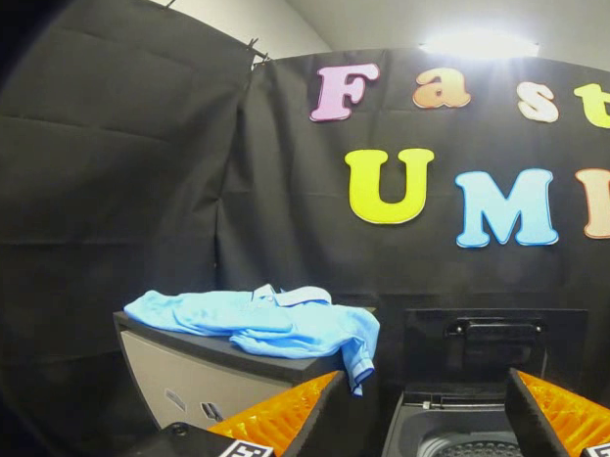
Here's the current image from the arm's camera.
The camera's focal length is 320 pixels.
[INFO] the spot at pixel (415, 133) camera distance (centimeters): 110.3
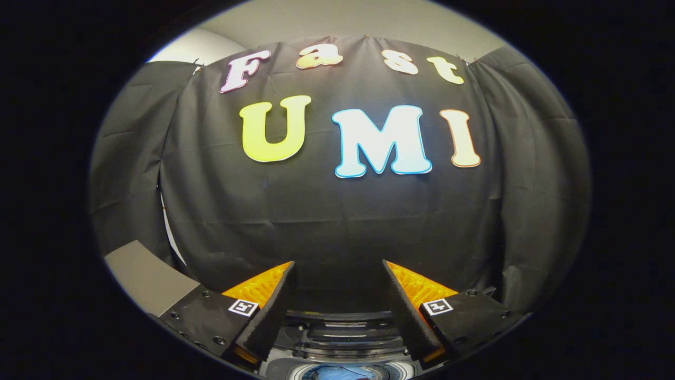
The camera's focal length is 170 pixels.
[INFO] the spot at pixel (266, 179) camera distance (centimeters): 63.7
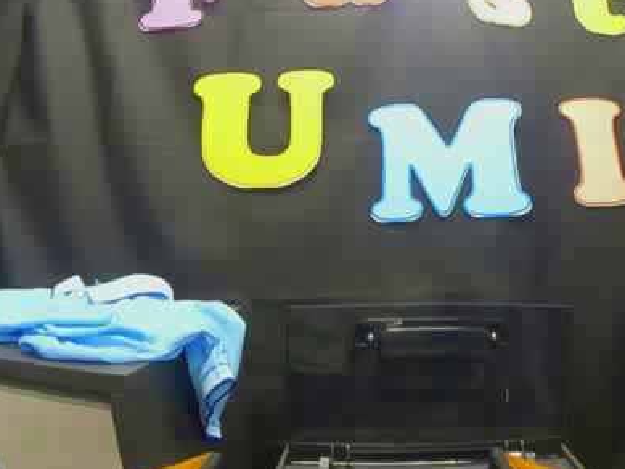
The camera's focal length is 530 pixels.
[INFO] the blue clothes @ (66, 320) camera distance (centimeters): 38.5
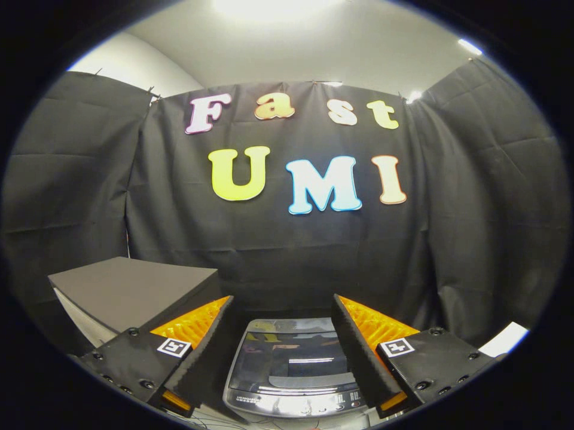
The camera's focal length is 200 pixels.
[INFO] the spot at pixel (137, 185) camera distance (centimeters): 80.1
